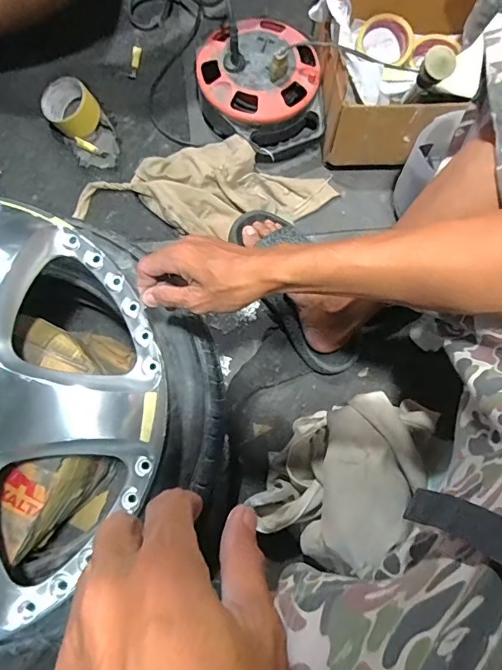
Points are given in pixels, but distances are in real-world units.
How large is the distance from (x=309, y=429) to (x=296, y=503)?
0.347 ft

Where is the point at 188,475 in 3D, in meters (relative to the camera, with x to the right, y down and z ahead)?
(-0.070, 0.158, 0.508)

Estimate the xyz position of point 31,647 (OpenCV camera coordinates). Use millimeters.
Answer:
(-227, 323, 468)

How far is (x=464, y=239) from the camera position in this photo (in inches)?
13.55

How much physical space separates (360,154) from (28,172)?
0.57m

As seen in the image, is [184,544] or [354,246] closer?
[184,544]

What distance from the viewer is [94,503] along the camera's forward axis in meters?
0.64

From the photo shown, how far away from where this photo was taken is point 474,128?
490mm

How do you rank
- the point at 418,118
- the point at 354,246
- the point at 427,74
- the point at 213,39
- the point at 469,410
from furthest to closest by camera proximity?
the point at 213,39 > the point at 418,118 > the point at 427,74 > the point at 469,410 > the point at 354,246

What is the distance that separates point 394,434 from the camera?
56.3cm

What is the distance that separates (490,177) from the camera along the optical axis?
433 millimetres

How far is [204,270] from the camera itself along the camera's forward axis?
41.4 centimetres

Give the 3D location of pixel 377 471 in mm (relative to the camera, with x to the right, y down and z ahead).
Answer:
(155, 167, 555)

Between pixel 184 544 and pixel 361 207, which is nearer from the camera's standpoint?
pixel 184 544

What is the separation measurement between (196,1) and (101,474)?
883mm

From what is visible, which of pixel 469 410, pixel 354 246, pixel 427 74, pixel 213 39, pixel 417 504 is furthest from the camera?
pixel 213 39

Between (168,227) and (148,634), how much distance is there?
688 millimetres

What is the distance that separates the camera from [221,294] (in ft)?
1.36

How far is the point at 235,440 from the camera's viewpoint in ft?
2.24

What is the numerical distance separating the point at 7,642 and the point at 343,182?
787 millimetres

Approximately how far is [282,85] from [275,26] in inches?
5.07

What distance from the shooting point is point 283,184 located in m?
0.77
